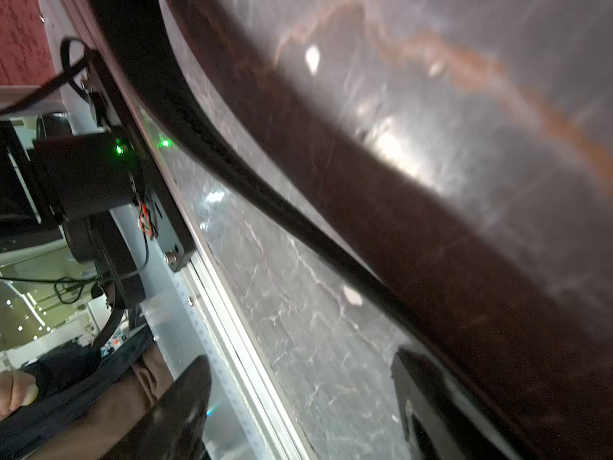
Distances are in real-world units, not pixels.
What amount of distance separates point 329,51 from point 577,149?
0.062 meters

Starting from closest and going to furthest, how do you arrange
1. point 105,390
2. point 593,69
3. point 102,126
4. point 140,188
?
point 593,69 < point 140,188 < point 102,126 < point 105,390

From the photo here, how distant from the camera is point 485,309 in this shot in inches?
2.73

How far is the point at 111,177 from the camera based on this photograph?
0.218 metres

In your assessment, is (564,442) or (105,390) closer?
(564,442)

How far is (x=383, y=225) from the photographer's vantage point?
0.082 m

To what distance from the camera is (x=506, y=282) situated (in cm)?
6.4

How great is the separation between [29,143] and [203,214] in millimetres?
153

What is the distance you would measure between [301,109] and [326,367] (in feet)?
0.372

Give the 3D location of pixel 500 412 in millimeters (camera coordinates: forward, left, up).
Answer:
(74, -54, -48)

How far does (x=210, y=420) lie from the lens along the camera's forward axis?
1.417 feet

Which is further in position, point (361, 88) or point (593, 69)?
point (361, 88)

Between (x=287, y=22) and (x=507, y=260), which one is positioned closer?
(x=507, y=260)

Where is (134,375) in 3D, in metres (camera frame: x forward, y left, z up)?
(0.889, 0.601, -0.470)

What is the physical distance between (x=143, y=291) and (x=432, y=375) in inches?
21.24

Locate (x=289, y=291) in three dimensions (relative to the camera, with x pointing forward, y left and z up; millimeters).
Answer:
(133, 9, -30)

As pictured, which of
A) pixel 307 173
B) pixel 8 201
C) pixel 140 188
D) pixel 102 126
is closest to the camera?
pixel 307 173

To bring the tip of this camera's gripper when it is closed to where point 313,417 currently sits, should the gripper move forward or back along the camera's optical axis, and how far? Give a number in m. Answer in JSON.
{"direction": "forward", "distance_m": 0.065}

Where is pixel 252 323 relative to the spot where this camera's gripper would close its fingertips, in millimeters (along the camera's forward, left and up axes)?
(84, 36, -11)

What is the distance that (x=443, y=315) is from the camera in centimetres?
7.8

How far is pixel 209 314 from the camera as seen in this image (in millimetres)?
239

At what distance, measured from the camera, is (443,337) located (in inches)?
3.17

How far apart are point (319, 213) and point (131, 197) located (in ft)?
0.710

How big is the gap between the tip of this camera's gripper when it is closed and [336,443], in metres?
0.088

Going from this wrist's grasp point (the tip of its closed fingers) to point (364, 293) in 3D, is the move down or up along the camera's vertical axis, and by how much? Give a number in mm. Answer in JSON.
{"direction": "up", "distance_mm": 30}

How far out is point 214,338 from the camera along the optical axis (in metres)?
0.253
